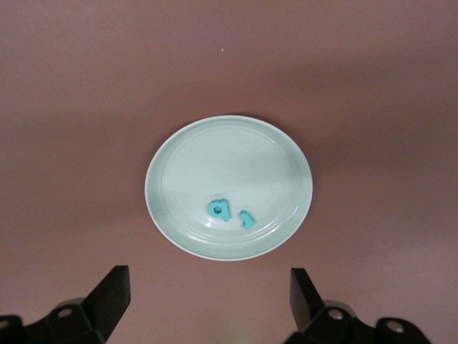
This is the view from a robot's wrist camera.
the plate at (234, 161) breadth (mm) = 196
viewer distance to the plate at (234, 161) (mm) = 332
